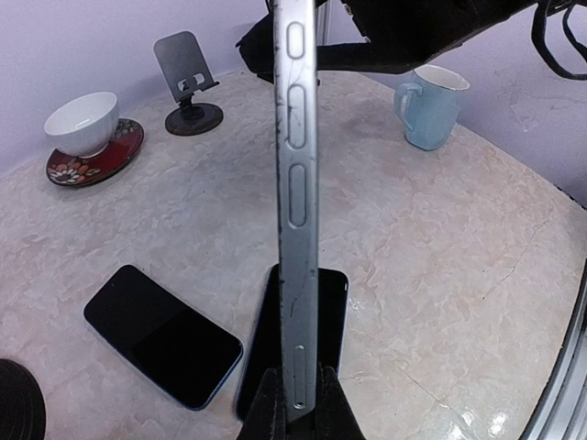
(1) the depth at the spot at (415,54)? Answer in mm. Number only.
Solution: 127
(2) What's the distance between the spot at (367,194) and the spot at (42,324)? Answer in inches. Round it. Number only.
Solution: 15
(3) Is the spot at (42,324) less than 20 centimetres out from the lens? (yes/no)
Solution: no
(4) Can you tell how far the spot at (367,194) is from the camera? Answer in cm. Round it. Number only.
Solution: 38
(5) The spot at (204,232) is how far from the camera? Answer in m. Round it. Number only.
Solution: 0.33
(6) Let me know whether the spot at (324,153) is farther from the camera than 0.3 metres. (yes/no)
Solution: yes
